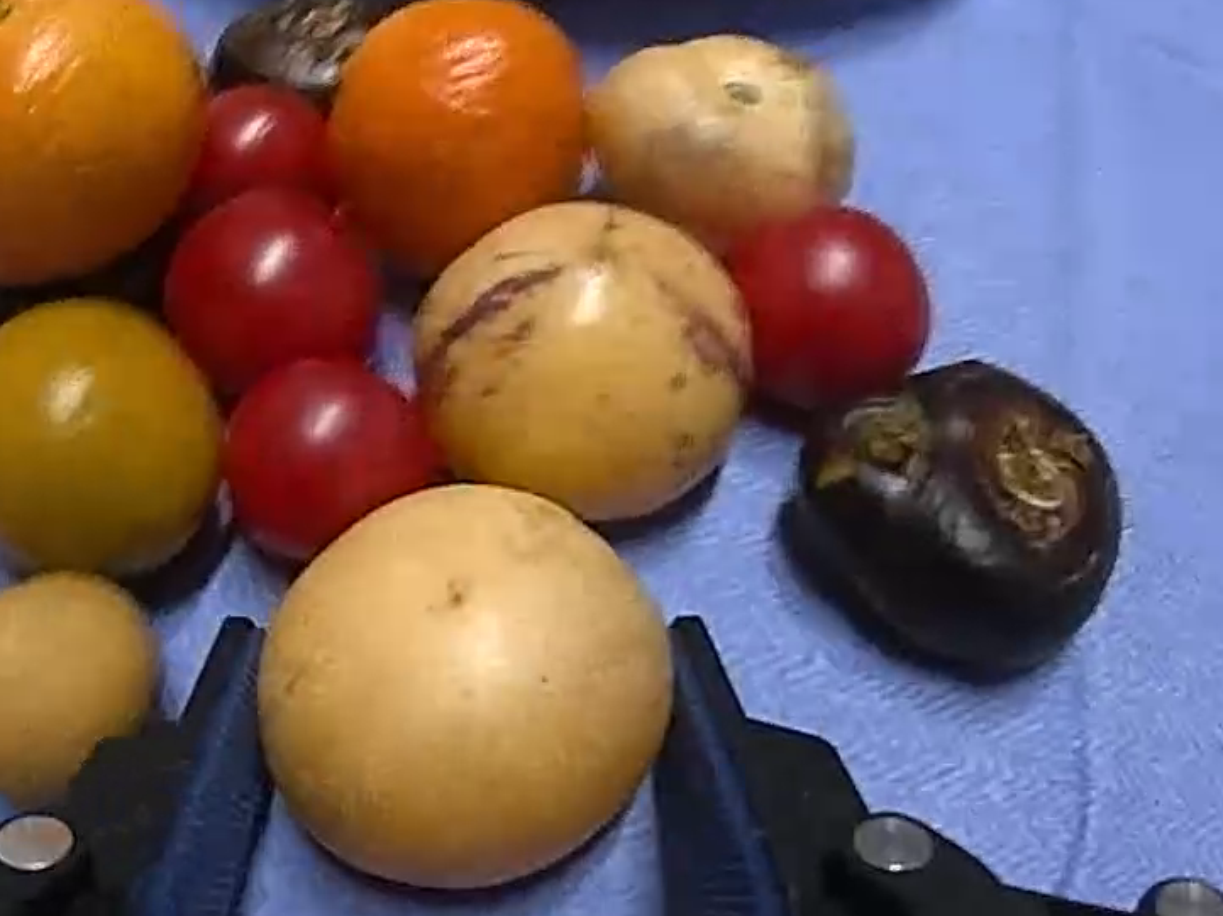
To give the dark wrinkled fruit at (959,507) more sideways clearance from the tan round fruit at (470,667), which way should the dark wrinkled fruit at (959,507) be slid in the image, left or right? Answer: right
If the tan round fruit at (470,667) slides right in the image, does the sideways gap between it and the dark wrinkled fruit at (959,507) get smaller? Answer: yes
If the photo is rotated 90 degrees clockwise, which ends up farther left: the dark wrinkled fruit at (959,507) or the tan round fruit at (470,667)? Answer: the tan round fruit
